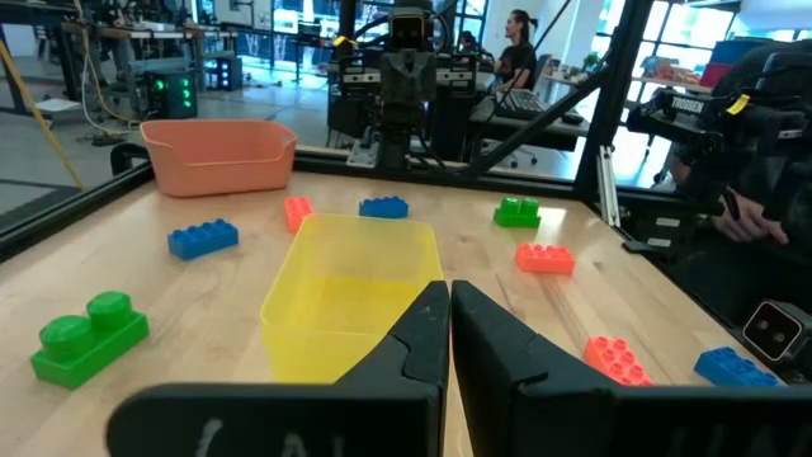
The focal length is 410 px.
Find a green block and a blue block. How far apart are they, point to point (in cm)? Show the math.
Green block: pixel (83, 342), depth ≈ 27.1 cm
Blue block: pixel (204, 239), depth ≈ 43.3 cm
Offset across the image ≈ 6.6 cm
Depth offset = 43.3 − 27.1 = 16.2 cm
Total distance = √(offset across the image² + depth offset²) = √(6.6² + 16.2²) = 17.5 cm
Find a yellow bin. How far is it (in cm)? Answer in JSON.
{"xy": [362, 262], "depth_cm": 42.8}
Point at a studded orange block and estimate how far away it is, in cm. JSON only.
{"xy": [610, 357], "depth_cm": 32.9}
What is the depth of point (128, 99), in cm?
430.2
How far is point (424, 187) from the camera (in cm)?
73.4
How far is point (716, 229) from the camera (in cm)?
81.0
